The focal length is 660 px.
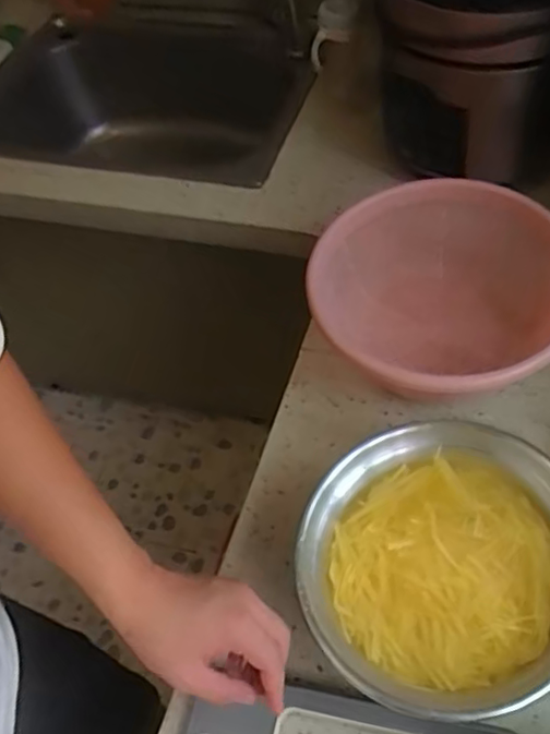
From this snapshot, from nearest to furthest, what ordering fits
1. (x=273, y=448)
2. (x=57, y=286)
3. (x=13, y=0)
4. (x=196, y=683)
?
(x=196, y=683)
(x=273, y=448)
(x=57, y=286)
(x=13, y=0)

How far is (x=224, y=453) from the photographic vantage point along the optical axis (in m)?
1.616

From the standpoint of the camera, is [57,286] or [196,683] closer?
[196,683]

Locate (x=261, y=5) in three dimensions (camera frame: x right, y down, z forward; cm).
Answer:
(-1.5, -59.4, 114.7)

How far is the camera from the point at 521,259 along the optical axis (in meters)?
0.757

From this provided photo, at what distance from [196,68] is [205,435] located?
2.676 feet

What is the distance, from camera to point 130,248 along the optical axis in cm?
106.7

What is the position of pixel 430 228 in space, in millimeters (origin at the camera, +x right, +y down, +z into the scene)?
(191, -167, 797)

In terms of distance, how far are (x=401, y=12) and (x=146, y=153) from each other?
0.719 metres

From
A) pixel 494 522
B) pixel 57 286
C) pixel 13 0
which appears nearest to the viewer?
pixel 494 522

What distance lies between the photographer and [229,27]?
1213mm

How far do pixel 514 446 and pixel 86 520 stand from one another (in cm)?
36.7

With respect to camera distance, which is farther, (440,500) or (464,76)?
(464,76)

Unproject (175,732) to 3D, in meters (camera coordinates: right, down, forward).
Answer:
(-0.084, 0.316, 0.568)

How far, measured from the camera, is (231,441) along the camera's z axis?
1.641 m

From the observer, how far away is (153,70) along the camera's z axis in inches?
51.76

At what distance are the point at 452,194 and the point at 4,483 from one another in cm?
57.2

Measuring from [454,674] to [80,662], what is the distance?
452 mm

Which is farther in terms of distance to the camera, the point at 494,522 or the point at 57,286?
the point at 57,286

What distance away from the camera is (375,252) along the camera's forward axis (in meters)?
0.796

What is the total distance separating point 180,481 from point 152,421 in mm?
186

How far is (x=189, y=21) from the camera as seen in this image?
1222 millimetres

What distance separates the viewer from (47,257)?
1.143 m
